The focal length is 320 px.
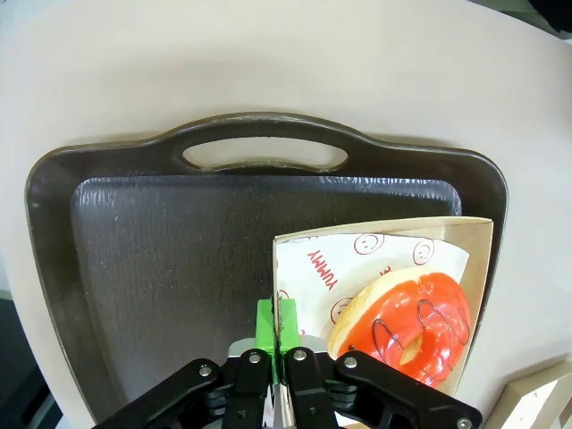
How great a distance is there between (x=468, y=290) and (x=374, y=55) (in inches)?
6.01

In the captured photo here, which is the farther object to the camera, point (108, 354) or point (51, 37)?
point (108, 354)

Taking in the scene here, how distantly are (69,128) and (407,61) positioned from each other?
8.34 inches

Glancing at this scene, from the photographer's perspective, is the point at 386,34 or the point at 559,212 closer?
the point at 386,34

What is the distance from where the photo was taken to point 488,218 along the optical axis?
172 mm

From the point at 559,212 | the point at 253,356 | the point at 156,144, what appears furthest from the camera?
the point at 559,212

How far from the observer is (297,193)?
0.181 m

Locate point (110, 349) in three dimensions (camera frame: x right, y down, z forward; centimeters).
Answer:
(-13.1, 9.8, 20.4)

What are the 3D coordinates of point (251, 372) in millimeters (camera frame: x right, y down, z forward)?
(-11, 48, 94)

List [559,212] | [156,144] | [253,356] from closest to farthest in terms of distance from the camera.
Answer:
[253,356] < [156,144] < [559,212]

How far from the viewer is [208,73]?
0.165m

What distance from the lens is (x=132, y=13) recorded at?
152mm

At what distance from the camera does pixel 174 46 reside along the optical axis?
0.160 meters

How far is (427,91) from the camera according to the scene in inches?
6.78

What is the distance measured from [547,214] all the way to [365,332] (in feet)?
0.600

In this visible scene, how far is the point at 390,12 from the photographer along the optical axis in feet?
0.522

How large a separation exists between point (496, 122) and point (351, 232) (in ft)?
0.433

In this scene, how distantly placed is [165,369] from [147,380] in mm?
22

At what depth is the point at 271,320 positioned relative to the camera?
5.07 inches

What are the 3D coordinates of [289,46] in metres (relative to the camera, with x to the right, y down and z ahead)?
(0.002, -0.096, 0.163)

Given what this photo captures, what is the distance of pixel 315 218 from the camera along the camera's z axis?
186mm

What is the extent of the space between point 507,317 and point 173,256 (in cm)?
26.4

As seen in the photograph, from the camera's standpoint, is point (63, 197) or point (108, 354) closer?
point (63, 197)
